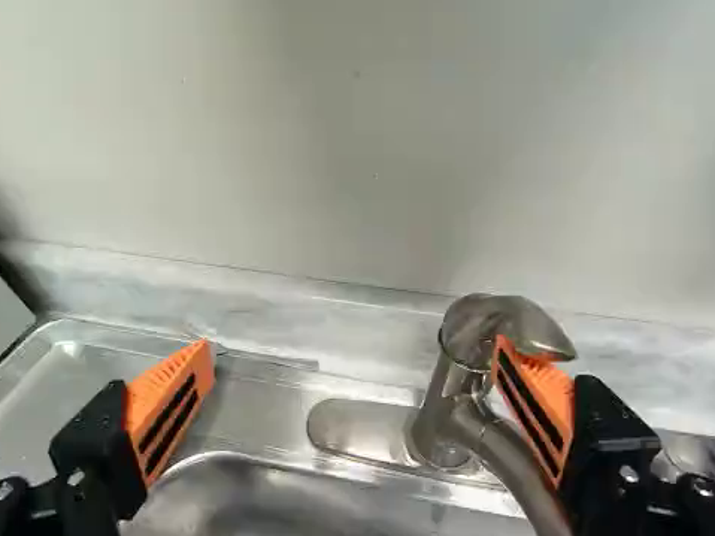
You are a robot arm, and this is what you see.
pixel (90, 269) z-depth (inches):
15.9
pixel (676, 400) distance from pixel (90, 269) (inches):
25.7
estimated 3D distance, pixel (163, 164) to pixel (315, 109) (inches):
6.1
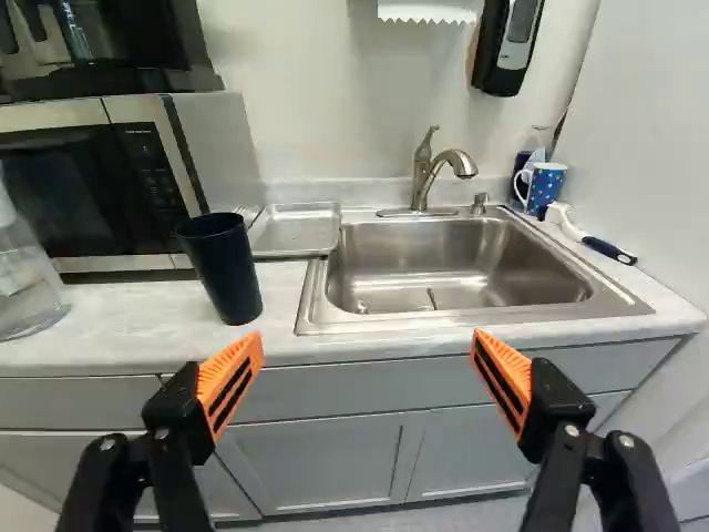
pixel (183, 161) z-depth (inches):
16.4
pixel (532, 44) distance from pixel (429, 290) (inches):
26.9
estimated 3D distance, pixel (114, 284) to pixel (79, 309) (inches):
3.1
